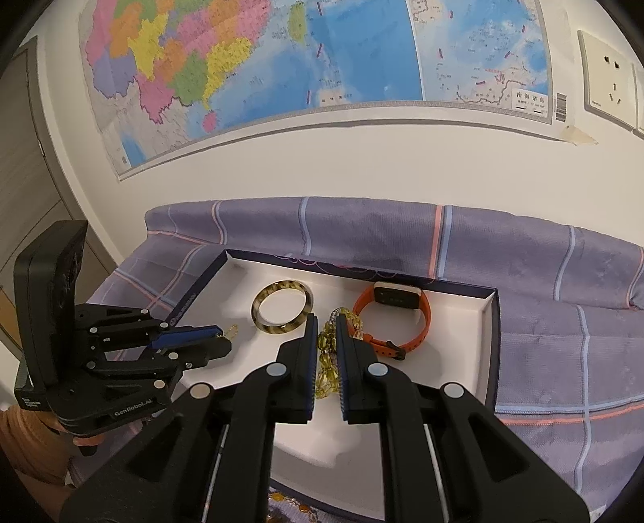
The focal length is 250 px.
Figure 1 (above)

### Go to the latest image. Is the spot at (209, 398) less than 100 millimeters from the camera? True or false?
True

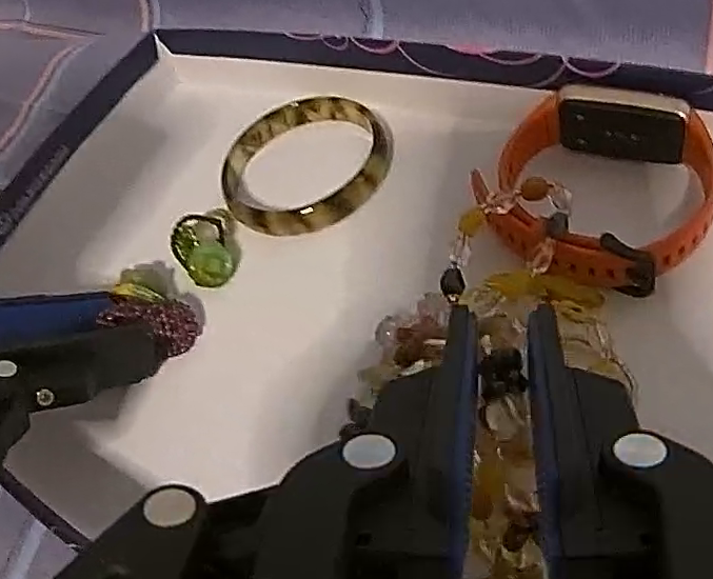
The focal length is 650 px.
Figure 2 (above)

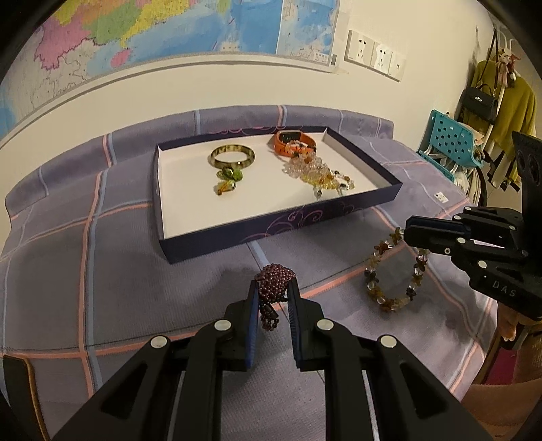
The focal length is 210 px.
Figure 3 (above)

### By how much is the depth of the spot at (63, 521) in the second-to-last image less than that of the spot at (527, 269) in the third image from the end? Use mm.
56 millimeters

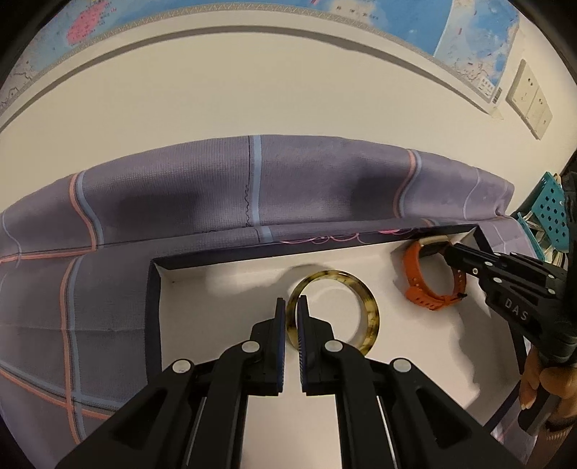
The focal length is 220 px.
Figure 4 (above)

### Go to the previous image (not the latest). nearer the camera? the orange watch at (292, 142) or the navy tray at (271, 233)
The navy tray

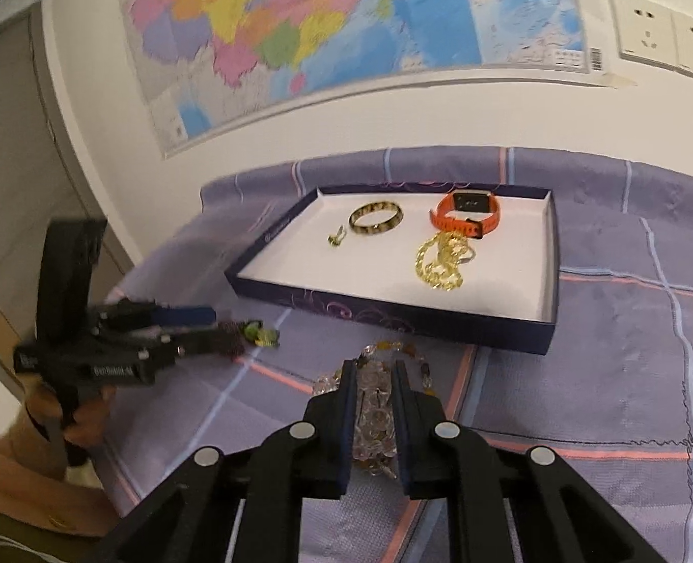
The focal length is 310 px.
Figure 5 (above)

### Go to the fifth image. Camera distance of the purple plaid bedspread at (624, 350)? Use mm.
Approximately 143 millimeters

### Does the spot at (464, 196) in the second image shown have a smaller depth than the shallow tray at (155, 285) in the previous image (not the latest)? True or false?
False

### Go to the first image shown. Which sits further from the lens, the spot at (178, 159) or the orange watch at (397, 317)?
The spot at (178, 159)

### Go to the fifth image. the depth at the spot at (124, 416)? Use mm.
Approximately 232 millimeters

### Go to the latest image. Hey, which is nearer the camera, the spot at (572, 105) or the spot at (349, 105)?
The spot at (572, 105)

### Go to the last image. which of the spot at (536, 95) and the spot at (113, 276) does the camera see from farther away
The spot at (113, 276)

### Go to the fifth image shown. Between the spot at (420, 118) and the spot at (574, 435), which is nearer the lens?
The spot at (574, 435)

